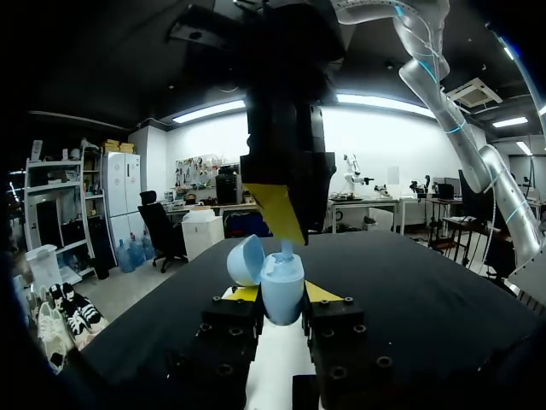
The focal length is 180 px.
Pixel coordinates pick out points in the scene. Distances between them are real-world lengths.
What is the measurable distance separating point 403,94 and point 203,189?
13.745 ft

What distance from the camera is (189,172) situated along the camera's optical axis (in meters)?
3.146

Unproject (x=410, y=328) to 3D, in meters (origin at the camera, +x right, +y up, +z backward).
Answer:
(0.166, -0.150, -0.159)

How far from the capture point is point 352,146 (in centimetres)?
289.0

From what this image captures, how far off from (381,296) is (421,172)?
376.6 cm

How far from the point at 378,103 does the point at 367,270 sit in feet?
11.132

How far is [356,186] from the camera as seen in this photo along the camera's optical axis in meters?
2.716

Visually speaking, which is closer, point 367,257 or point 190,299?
point 190,299

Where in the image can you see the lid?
[246,259]

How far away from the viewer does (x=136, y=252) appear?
201.7 centimetres

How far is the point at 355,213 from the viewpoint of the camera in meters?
3.023

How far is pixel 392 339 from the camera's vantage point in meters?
0.153

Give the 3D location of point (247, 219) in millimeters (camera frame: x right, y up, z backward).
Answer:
(-602, -77, -2841)

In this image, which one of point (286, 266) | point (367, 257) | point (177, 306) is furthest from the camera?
point (367, 257)

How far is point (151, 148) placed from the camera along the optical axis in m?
2.682

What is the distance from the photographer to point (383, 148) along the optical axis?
9.304ft

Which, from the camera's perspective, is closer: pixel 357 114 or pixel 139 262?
pixel 139 262

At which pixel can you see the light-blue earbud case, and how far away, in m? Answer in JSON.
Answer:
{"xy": [282, 299], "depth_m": 0.091}

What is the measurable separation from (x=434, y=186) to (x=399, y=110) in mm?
1705
